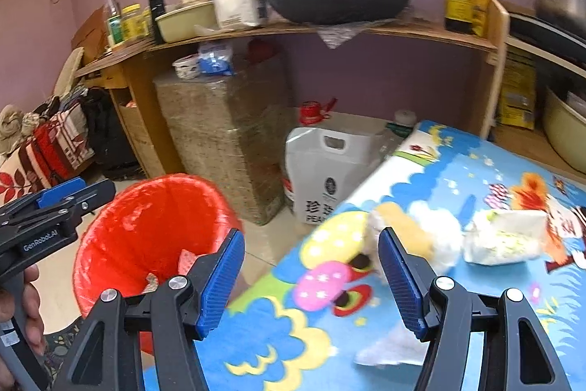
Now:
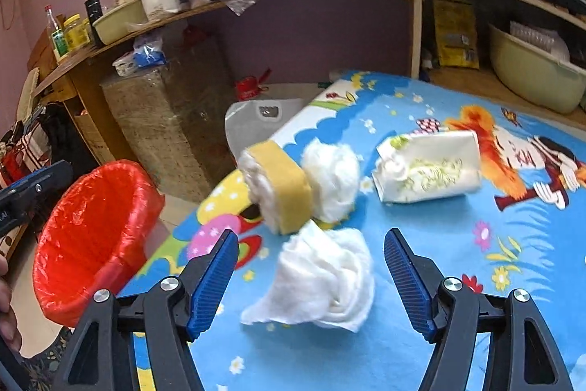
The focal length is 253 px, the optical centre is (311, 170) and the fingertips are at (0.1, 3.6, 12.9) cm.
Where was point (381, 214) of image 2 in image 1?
[465, 272]
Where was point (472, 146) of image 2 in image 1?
[541, 224]
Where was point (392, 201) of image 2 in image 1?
[477, 263]
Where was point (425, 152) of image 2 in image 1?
[509, 226]
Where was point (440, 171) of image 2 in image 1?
[516, 242]
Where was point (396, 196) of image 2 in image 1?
[481, 259]
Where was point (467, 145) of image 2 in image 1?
[538, 223]
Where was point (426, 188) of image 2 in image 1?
[505, 255]
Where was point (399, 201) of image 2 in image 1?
[482, 263]
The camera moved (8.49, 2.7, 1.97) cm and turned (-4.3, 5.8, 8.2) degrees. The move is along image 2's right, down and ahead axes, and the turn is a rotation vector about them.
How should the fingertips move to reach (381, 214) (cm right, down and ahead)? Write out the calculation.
Same point in image 1: (465, 272)
Lens distortion: too large to triangulate
Depth ~ 20.0 cm
Right of the camera ~ 5.7 cm
Down from the camera ~ 3.6 cm
Offset = (right, down, depth) - fingertips = (5.7, 3.6, 20.0) - (0.1, 3.6, 12.9) = (5.6, 0.0, 7.1) cm
Between the fingers? no
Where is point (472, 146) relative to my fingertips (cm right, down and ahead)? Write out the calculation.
Same point in image 1: (541, 224)
Lens distortion: too large to triangulate
Depth ~ 17.3 cm
Right of the camera ~ 12.9 cm
Down from the camera ~ -1.9 cm
Offset = (right, down, depth) - fingertips = (12.9, -1.9, 17.3) - (0.1, 3.6, 12.9) = (12.8, -5.5, 4.4) cm
Between the fingers? no
